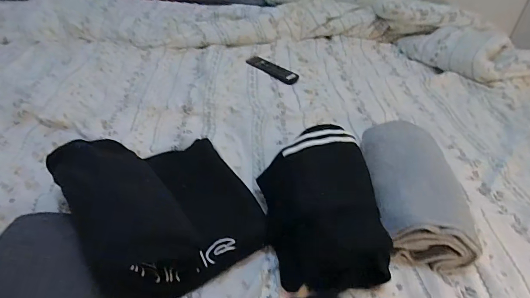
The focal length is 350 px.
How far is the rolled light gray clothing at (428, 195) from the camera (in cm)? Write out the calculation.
Edge pixels: (392, 120), (445, 270)
Real span parallel to the image plane ≈ 25.4 cm
Span in pixels = sqrt((445 - 392)^2 + (270 - 120)^2) = 159 px
Depth = focal length * real span / span in pixels = 350 * 25.4 / 159 = 55.9 cm
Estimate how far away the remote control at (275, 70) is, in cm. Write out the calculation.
Edge pixels: (248, 58), (297, 81)
Real span parallel to the image plane ≈ 14.8 cm
Span in pixels = sqrt((297 - 248)^2 + (81 - 58)^2) = 54 px
Depth = focal length * real span / span in pixels = 350 * 14.8 / 54 = 95.9 cm
